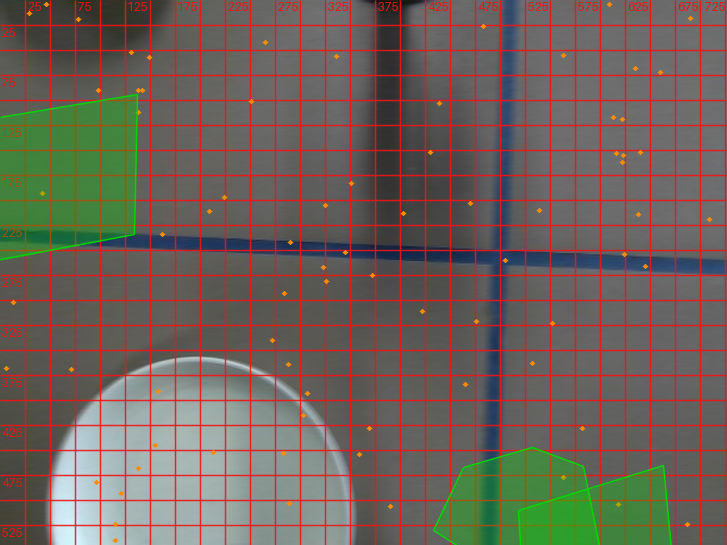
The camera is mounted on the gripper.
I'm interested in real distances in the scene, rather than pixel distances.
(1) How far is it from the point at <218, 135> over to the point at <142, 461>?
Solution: 9.3 inches.
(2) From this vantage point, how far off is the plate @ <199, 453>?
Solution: 14.4 inches.
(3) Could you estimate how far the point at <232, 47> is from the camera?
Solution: 14.7 inches.
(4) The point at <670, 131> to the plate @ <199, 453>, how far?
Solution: 15.3 inches.
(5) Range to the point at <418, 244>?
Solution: 14.2 inches.
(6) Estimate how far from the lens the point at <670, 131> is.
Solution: 13.8 inches.
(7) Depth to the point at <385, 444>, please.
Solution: 14.2 inches.
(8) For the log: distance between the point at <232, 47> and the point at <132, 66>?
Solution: 2.9 inches.
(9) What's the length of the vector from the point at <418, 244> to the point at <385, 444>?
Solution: 5.5 inches.
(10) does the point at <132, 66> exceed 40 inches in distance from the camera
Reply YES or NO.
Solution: NO.
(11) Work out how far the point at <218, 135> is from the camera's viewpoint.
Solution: 14.7 inches.
